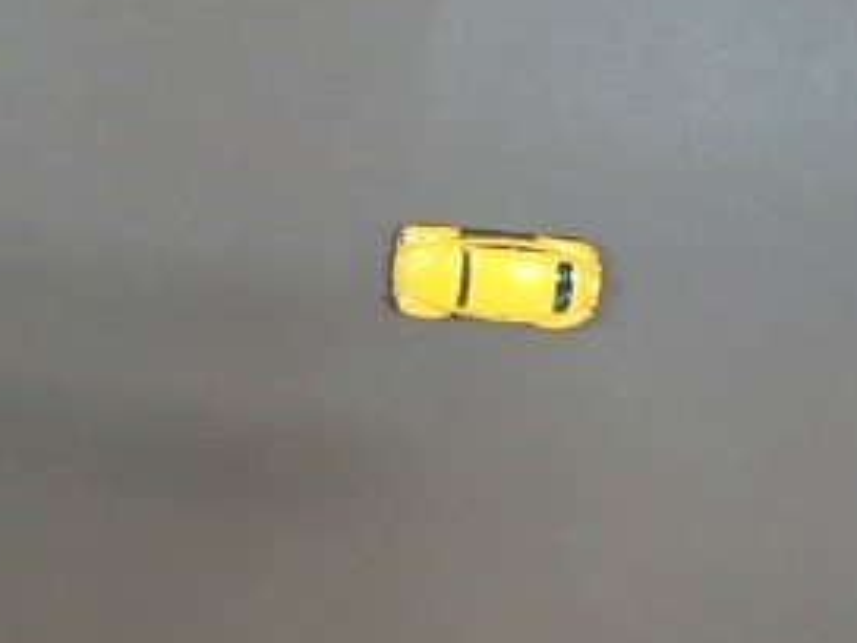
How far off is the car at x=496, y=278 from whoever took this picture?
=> About 59.9 cm from the camera.
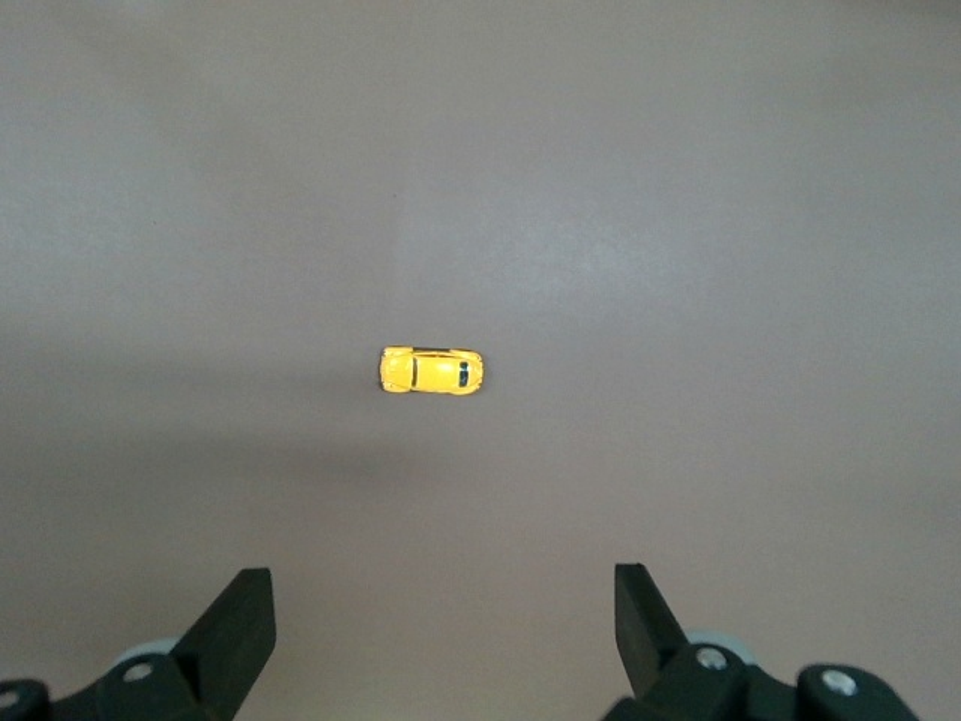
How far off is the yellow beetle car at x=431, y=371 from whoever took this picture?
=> About 57.9 cm from the camera.
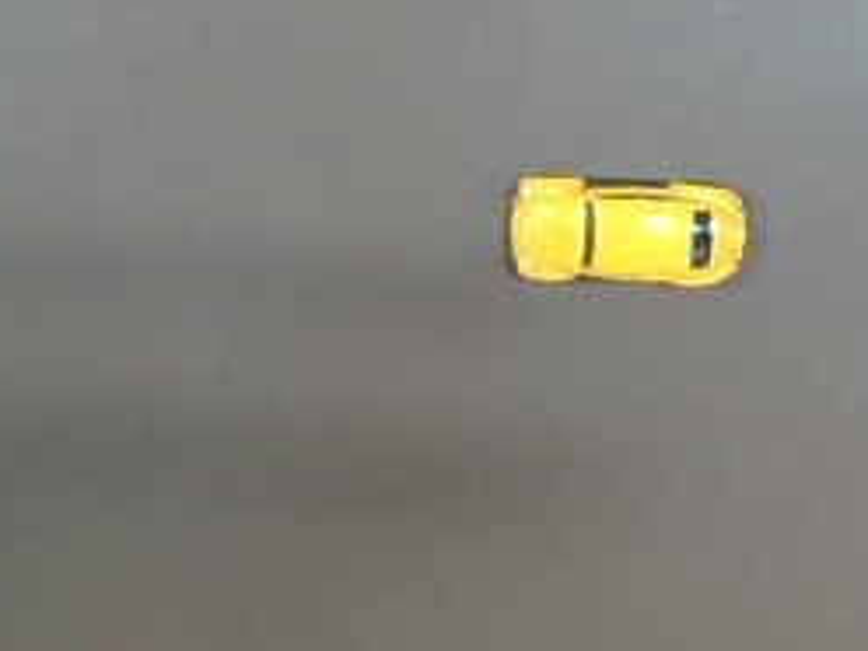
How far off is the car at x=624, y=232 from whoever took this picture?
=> About 58.7 cm from the camera.
